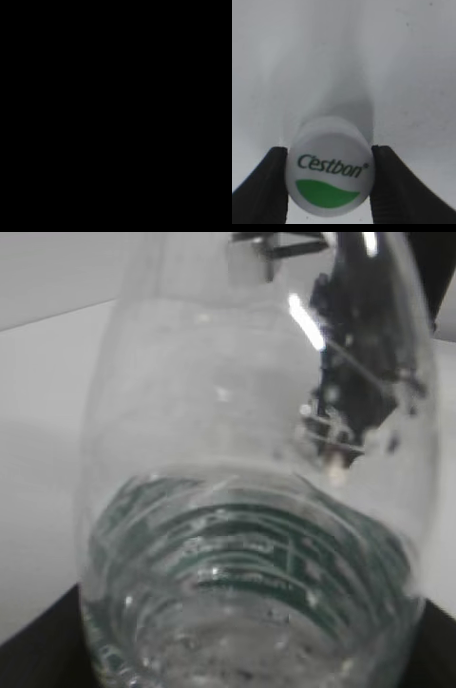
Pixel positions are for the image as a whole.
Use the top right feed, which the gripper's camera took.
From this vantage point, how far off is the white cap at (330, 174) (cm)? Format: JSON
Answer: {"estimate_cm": 10.5}
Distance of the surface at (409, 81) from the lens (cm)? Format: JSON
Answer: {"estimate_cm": 11.4}
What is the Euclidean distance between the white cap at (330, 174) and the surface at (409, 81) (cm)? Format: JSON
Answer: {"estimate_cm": 4.2}
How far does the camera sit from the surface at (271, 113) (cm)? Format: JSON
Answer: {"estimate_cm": 11.6}
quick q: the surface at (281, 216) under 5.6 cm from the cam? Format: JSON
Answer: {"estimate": false}
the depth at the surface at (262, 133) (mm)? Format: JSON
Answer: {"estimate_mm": 118}
